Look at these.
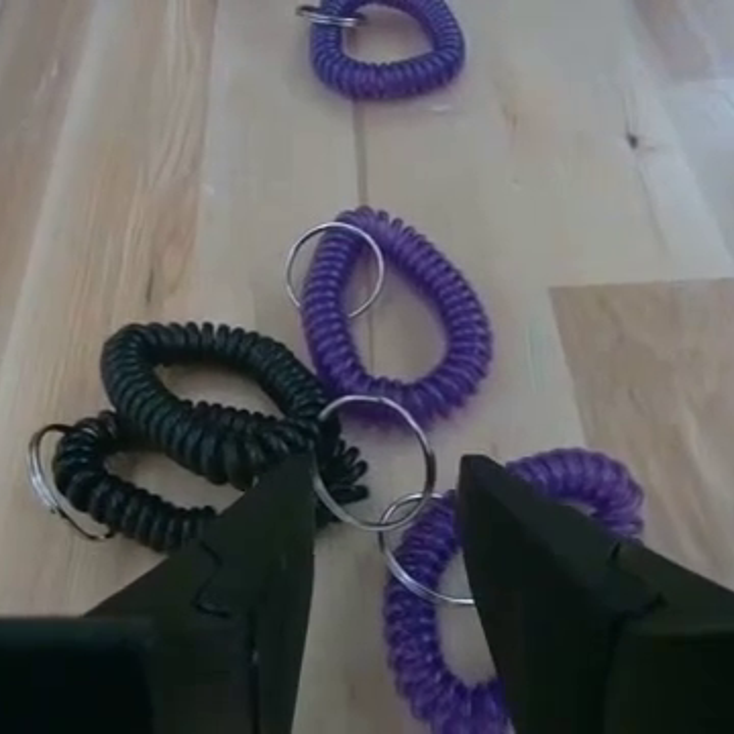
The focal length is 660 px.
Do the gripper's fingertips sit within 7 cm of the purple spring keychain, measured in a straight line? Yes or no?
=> no
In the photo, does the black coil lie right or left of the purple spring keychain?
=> left
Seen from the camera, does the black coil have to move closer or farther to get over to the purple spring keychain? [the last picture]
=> farther
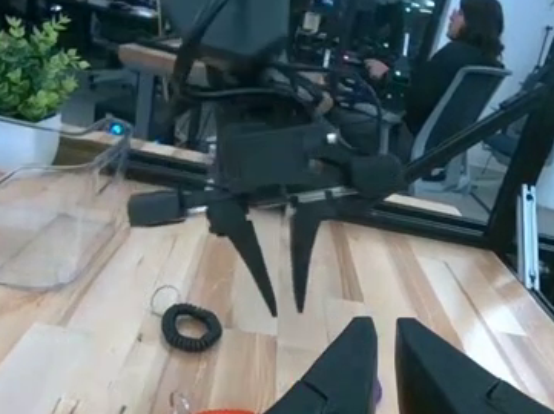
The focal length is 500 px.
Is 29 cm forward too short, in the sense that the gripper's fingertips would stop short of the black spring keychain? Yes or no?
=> no
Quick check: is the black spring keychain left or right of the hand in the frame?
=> left
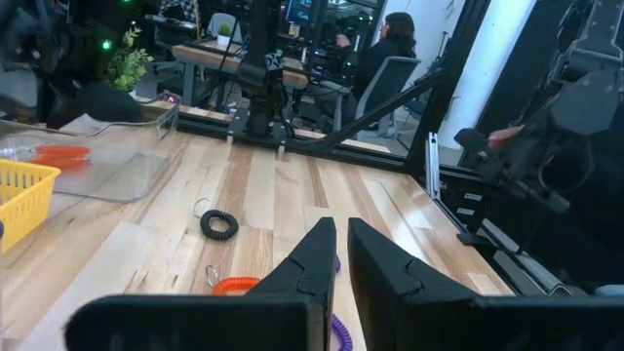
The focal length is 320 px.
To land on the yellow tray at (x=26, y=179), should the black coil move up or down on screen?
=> up
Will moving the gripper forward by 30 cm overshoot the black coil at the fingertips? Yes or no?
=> yes
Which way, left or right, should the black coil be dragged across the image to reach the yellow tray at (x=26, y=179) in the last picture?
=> left
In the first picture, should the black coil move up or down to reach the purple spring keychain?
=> up
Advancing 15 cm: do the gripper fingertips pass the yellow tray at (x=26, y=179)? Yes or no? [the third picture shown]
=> no
